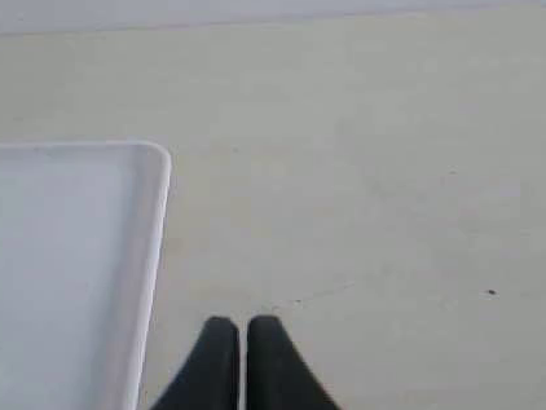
Prompt: Depth reading at point column 73, row 167? Round it. Reply in plain English.
Response: 0.46 metres.

Prompt: Depth reading at point column 408, row 302? Round it. Reply in plain English.
Response: 0.35 metres.

Prompt: Depth reading at point column 184, row 65? Round it. Reply in plain English.
Response: 0.59 metres.

Prompt: Depth reading at point column 441, row 202? Round it. Reply in plain English.
Response: 0.42 metres.

Prompt: Depth reading at point column 201, row 137? Round it. Reply in plain English.
Response: 0.49 metres.

Prompt: Depth reading at point column 351, row 34? Round it. Reply in plain English.
Response: 0.64 metres.

Prompt: Camera-to-point column 537, row 207 range? Round it. Reply in plain English.
Response: The depth is 0.42 metres.

